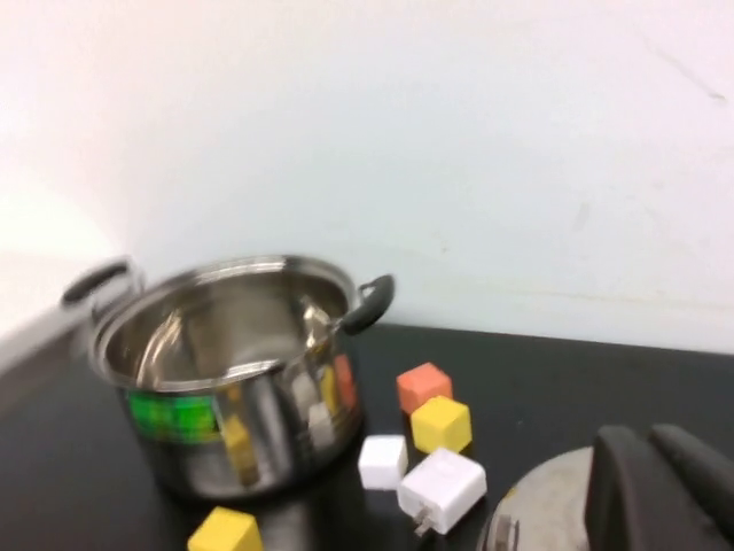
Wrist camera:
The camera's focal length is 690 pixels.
the depth at the lid, in millimeters? Number only. Not visible? Then just say "unknown". Answer: 478
In this picture, how far from the camera is pixel column 60, row 235, in millimeters? Number only. Answer: 1024
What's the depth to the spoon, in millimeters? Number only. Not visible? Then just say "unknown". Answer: unknown
Of pixel column 287, row 517 and pixel column 670, row 458, which one is farther from the camera? Answer: pixel column 287, row 517
